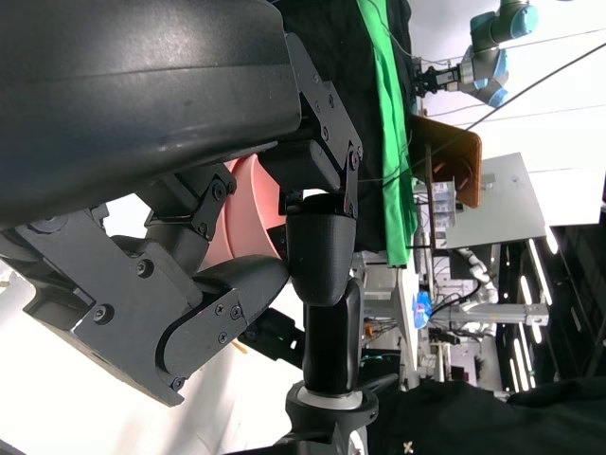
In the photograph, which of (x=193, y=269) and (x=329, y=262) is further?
(x=329, y=262)

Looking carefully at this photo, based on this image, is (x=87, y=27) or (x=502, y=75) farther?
(x=502, y=75)

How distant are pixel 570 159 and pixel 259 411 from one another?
95.03 inches

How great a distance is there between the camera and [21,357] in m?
0.192

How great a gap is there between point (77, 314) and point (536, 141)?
97.93 inches

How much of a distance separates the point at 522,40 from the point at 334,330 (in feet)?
6.738

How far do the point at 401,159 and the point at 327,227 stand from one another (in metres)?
1.032

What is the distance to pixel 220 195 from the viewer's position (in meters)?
0.126

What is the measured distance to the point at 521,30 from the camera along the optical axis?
3.481 feet

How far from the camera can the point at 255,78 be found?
0.262 ft

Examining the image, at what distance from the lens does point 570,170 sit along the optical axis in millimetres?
2191

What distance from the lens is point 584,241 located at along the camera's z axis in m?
3.294

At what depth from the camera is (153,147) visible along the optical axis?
0.207ft

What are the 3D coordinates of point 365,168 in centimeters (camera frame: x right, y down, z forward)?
(16.0, -16.4, 104.1)

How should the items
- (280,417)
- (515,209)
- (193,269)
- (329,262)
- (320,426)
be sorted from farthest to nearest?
(515,209) → (280,417) → (320,426) → (329,262) → (193,269)

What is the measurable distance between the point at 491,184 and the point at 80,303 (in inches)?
70.59

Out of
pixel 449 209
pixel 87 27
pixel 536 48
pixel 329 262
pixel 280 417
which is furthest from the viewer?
pixel 536 48

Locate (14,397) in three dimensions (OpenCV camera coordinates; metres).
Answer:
(-0.148, 0.086, 0.187)

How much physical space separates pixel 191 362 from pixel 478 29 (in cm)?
140.4

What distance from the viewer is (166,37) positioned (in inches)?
2.51

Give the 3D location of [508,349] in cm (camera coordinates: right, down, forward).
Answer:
(206.3, 125.1, 382.4)

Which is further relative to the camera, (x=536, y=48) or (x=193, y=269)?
(x=536, y=48)

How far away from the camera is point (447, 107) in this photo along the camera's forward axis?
1.845m
